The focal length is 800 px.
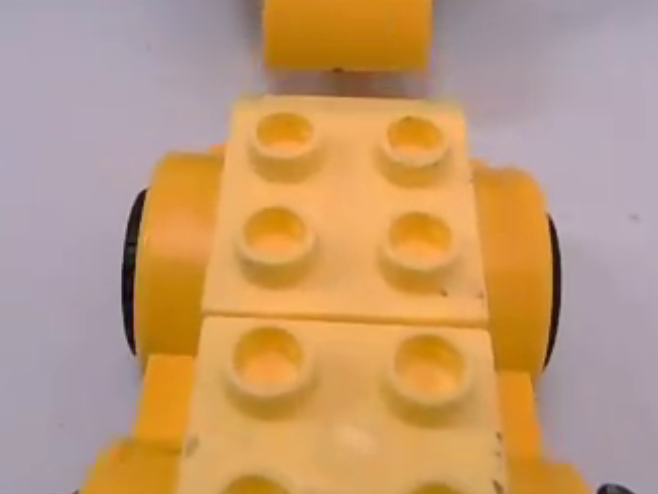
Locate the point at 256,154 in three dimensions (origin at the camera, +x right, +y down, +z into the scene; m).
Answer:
(-0.009, -0.011, 0.099)

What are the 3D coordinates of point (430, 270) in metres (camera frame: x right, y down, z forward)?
(0.011, 0.003, 0.088)

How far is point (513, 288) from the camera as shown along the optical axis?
0.339ft

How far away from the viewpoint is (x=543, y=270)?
0.105 metres

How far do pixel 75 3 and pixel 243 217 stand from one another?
12.8 cm

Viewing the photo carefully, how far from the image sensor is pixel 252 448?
0.077 metres

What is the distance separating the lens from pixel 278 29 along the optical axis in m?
0.149

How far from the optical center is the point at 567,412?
0.126m

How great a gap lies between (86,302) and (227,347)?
6.3cm

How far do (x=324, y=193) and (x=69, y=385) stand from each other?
2.25 inches

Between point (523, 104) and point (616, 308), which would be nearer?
point (616, 308)

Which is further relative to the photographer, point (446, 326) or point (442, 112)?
point (442, 112)

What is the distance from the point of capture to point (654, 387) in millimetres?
129

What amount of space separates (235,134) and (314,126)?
0.035 feet

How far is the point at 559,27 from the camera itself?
193 mm

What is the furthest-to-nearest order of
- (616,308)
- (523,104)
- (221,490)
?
(523,104), (616,308), (221,490)

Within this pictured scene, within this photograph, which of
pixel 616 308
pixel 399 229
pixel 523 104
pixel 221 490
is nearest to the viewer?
pixel 221 490

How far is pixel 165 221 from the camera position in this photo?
104mm

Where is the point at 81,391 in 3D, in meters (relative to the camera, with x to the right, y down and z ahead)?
(-0.039, 0.023, 0.125)

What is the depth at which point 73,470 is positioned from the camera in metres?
0.117

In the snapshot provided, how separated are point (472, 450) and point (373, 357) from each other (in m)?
0.014

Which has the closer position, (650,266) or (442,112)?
(442,112)

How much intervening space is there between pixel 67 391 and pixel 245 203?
0.167 feet
